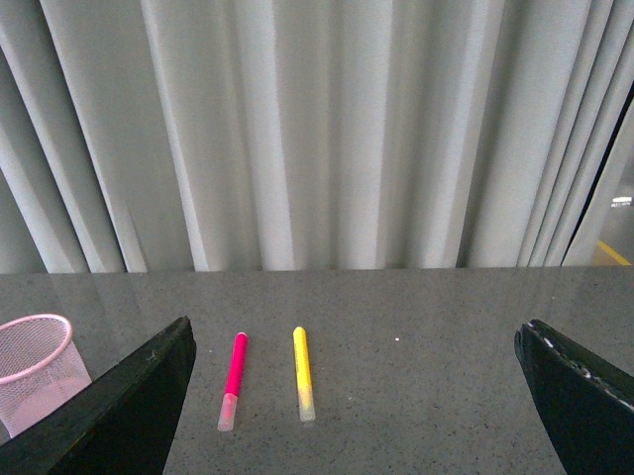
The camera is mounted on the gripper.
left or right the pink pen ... left
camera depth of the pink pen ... 43.0 cm
